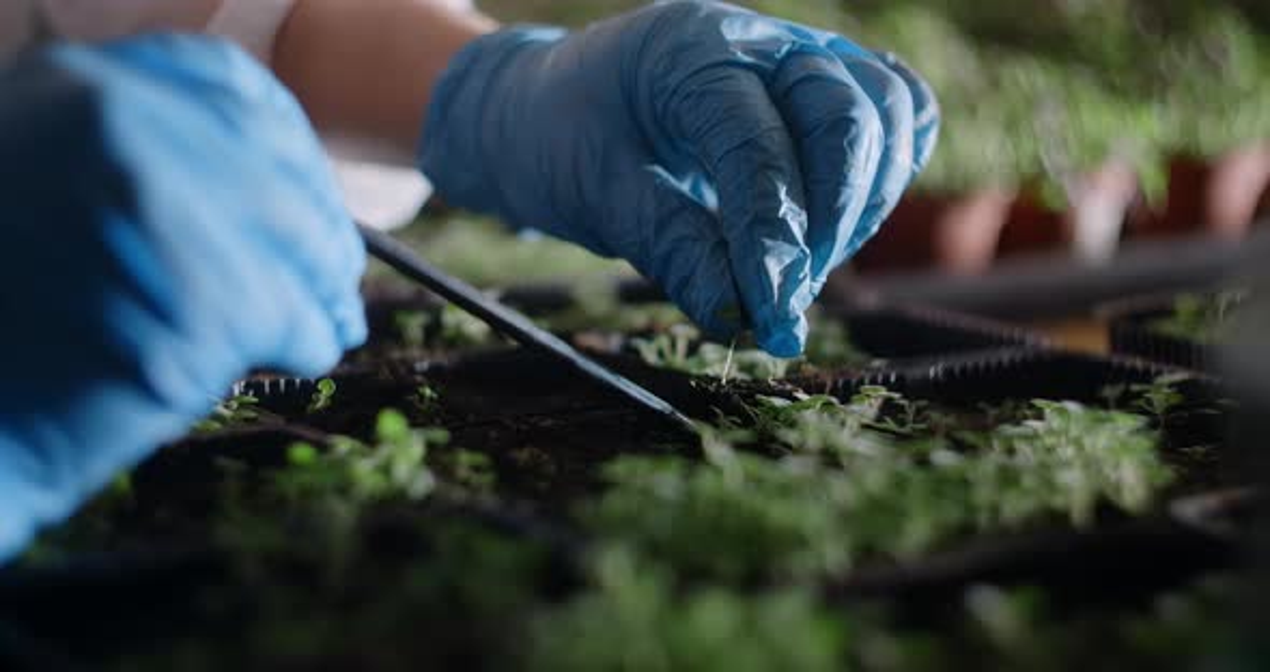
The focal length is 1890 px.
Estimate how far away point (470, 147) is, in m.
0.823
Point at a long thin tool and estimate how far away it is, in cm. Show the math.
Pixel: (509, 324)
Opposite edges: (358, 225), (694, 427)
Size in pixels = √((694 - 358)² + (427 - 225)²) = 392 px
Actual size ≈ 14.4 cm
Depth = focal length × actual size / size in pixels = 1890 × 14.4 / 392 = 69.4 cm
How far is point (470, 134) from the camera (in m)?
0.821
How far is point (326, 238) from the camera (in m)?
0.613
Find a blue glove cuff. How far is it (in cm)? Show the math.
Pixel: (470, 121)
Opposite edges: (450, 203), (504, 29)
Size in pixels = √((504 - 450)² + (203 - 29)²) = 182 px
Actual size ≈ 8.0 cm
Depth = focal length × actual size / size in pixels = 1890 × 8.0 / 182 = 83.1 cm
